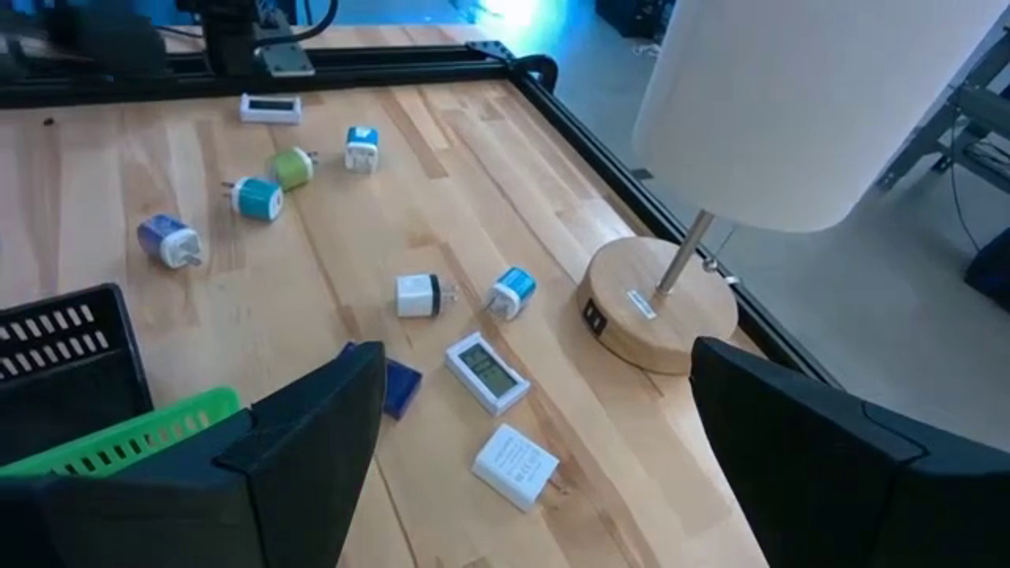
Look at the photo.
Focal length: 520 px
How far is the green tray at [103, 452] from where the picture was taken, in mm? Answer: 273
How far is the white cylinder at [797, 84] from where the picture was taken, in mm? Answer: 257
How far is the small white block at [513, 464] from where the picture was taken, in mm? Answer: 336
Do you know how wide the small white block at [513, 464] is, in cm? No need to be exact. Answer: 5
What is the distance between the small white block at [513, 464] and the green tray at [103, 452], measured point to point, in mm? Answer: 231
